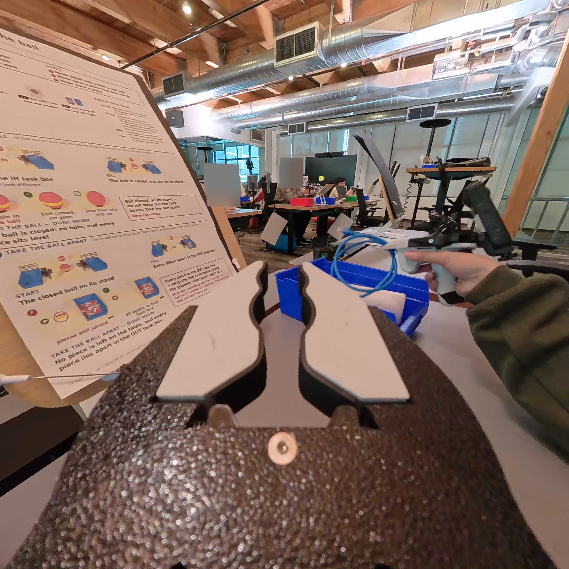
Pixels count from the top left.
**Question:** I'd like the distance from the camera to the blue bin at (290, 299).
**Answer:** Around 55 cm.

**Question:** Is the instruction board at (92, 215) further away from the camera than the point at (248, 29)? Reply YES or NO.
**Answer:** NO.

**Question:** Give me the range from the camera to the point at (491, 86).
**Answer:** Around 435 cm.

